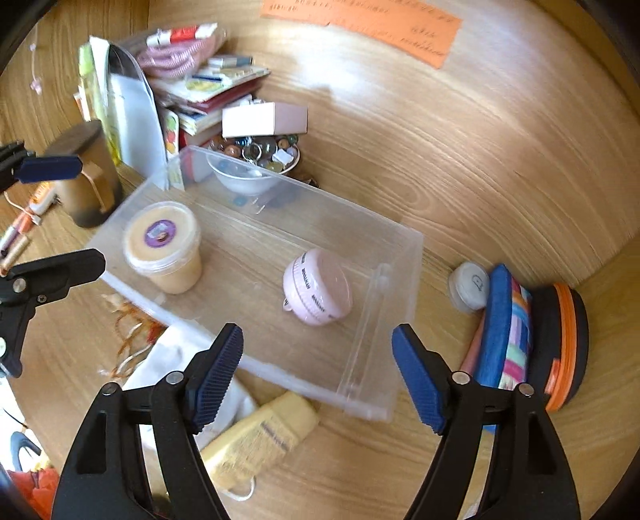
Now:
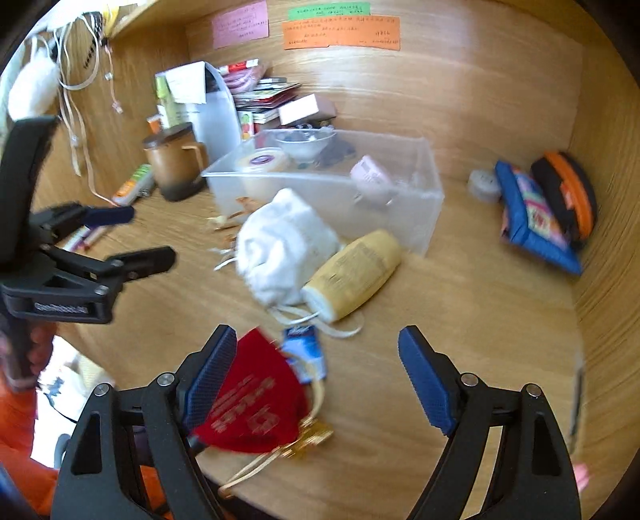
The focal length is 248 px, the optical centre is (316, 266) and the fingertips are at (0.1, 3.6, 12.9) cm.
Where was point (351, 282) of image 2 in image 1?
[244, 468]
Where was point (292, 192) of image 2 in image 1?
[185, 334]
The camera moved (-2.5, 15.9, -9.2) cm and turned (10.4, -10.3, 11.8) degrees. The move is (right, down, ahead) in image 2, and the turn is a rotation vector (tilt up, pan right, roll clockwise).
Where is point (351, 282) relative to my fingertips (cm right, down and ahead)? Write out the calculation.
Same point in image 1: (244, 468)
Lens distortion: too large to triangulate
Depth by eye ≈ 19.6 cm
Right of the camera = (x − centre x) × depth ÷ focal length = (351 − 316) × 19.6 ÷ 248 = 2.8 cm
Down from the camera = (y − centre y) × depth ÷ focal length = (282 − 266) × 19.6 ÷ 248 = 1.3 cm
From the fingertips = (right, down, depth) − fingertips = (2.8, 1.3, 19.6) − (0.1, 3.6, 12.9) = (2.7, -2.3, 6.7) cm
Would the fingertips close on that exact spot? no
